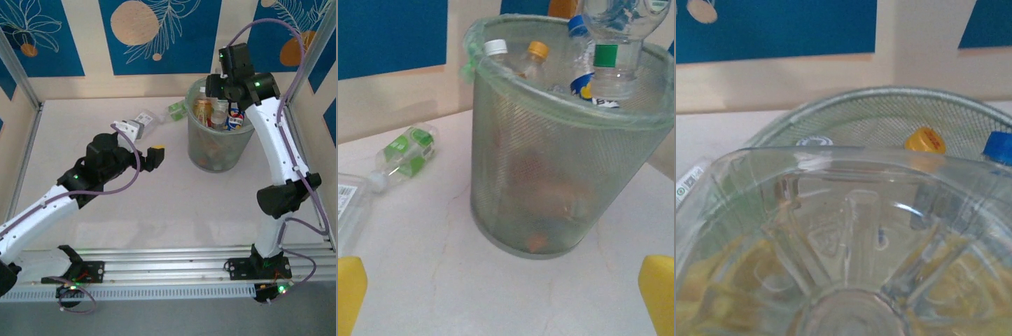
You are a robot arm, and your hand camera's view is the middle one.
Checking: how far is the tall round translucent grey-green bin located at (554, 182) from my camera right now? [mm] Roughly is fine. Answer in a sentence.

The camera is 296 mm from the tall round translucent grey-green bin located at (554, 182).

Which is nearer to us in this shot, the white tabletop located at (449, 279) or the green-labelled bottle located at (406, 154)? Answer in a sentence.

The white tabletop sits closer.

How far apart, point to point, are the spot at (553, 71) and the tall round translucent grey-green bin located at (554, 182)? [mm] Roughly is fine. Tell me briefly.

200 mm

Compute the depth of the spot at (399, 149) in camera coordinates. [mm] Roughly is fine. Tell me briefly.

472 mm, roughly.

